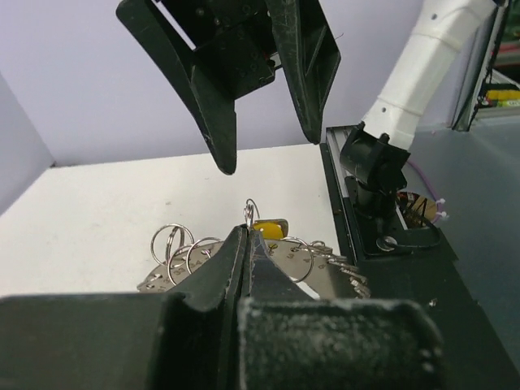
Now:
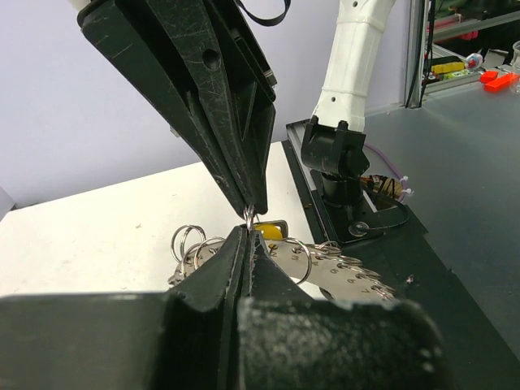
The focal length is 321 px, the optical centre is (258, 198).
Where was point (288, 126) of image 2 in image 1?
[328, 129]
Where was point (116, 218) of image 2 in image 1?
[148, 192]
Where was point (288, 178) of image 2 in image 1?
[322, 181]
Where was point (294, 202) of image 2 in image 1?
[324, 206]
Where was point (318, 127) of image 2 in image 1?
[362, 133]
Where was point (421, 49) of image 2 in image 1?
[480, 72]
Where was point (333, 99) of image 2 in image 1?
[383, 110]
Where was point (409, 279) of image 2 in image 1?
[431, 303]
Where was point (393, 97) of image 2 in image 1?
[441, 117]
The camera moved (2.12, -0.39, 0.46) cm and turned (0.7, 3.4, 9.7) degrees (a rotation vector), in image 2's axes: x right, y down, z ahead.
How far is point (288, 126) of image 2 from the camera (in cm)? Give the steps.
In image 1: (328, 129)
Lens distortion: small
With the camera's turn undone = (328, 129) rotated by (-0.7, -3.4, -9.7) degrees = (296, 125)
Disparity in x = 296 − 288 = 8 px, too small to triangulate
Estimated depth ≈ 78.7 cm
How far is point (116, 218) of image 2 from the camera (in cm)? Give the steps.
In image 1: (148, 192)
Lens distortion: small
With the camera's turn undone = (148, 192) rotated by (-0.7, -3.4, -9.7) degrees = (127, 216)
Disparity in x = 127 − 116 = 11 px
Pixels from centre = 127 − 258 = -131 px
Depth = (focal length × move right − pixels from centre × move ahead) / disparity = (321 × 2.12 − (-131) × 0.46) / 11 = (680.52 − (-60.26)) / 11 = 740.78 / 11 = 67.3 cm
